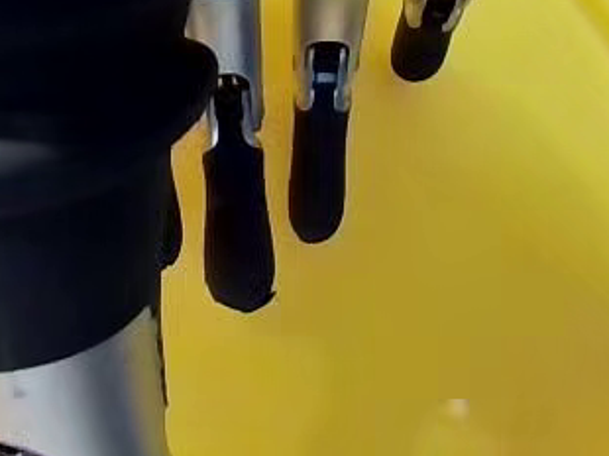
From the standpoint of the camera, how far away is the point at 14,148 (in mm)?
44

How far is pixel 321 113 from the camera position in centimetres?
12.4

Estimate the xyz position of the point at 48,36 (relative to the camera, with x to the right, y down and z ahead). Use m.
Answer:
(-0.019, -0.014, 0.041)

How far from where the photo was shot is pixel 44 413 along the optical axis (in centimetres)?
5.6

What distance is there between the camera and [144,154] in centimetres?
5.0

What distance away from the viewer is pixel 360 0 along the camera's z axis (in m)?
0.120

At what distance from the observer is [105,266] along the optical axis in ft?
0.176

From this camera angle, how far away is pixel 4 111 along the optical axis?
43 mm

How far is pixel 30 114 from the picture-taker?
4.4 cm

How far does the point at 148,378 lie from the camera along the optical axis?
0.064 meters
